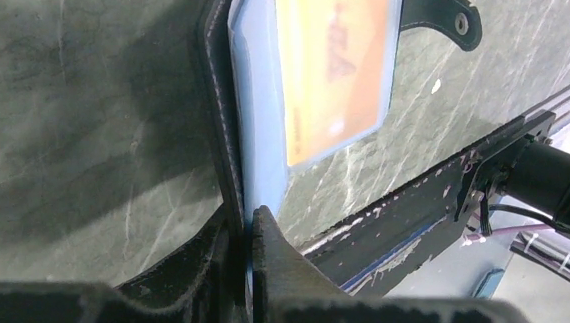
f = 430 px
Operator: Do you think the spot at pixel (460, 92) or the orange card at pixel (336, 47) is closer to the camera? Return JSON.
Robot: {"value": "orange card at pixel (336, 47)"}
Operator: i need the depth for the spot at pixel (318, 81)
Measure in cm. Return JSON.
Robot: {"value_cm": 18.0}
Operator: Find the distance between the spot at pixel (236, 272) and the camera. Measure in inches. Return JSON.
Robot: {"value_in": 4.9}
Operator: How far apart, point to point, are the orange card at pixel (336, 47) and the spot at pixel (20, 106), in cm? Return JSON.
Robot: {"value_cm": 11.7}
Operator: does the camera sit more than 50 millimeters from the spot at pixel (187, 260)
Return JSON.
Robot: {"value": true}
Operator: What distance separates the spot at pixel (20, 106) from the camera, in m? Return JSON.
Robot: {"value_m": 0.111}
